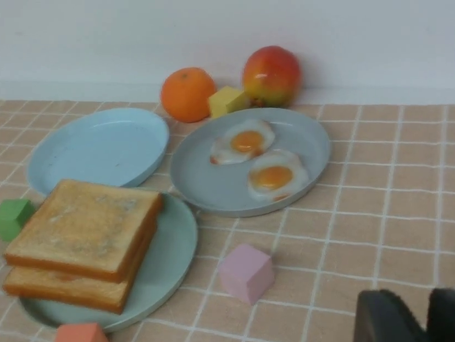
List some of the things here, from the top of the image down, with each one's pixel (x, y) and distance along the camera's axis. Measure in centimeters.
1. red apple: [272, 76]; 61.6 cm
2. orange fruit: [184, 95]; 65.1 cm
3. yellow block: [228, 99]; 63.9 cm
4. fried egg: [247, 140]; 61.3 cm
5. light blue plate: [122, 147]; 66.9 cm
6. fried egg: [276, 175]; 55.1 cm
7. gray plate: [220, 190]; 56.3 cm
8. toasted bread slice: [83, 229]; 48.6 cm
9. teal plate: [167, 261]; 50.0 cm
10. pink block: [247, 272]; 42.8 cm
11. toasted bread slice: [32, 283]; 47.6 cm

